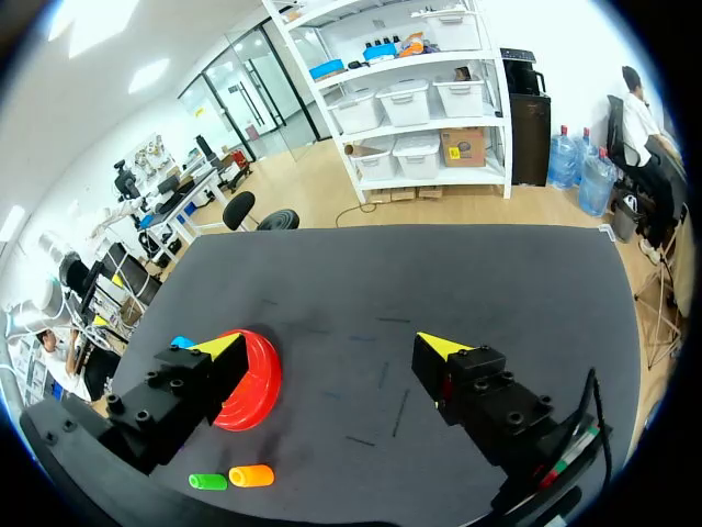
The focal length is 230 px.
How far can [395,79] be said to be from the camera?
1261 mm

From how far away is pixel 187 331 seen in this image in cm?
43.6

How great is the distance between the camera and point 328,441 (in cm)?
20.6

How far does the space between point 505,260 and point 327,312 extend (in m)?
0.275

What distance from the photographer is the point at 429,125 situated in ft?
3.568

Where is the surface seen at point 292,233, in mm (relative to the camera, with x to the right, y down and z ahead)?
(-103, -52, 518)

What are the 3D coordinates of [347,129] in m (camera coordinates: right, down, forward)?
(0.060, -0.810, 1.320)

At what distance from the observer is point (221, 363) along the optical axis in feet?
0.265

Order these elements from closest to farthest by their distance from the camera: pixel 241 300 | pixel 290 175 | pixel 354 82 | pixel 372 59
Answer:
pixel 241 300 → pixel 372 59 → pixel 354 82 → pixel 290 175

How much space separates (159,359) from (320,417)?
0.240m

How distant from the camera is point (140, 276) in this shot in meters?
1.505

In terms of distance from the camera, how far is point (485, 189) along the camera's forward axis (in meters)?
1.356

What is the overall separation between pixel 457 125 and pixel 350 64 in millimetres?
696

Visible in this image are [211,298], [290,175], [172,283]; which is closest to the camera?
[211,298]

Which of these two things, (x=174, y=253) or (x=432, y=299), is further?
(x=174, y=253)

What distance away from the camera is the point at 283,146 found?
372.9 cm

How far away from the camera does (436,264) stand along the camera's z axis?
320mm

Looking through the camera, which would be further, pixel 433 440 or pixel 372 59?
pixel 372 59

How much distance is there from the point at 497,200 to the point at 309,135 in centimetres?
308.0

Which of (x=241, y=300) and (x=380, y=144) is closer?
(x=241, y=300)

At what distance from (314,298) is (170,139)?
5034mm

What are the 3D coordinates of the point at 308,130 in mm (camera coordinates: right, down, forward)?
(-470, -2049, 3359)

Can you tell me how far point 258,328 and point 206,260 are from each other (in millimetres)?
363
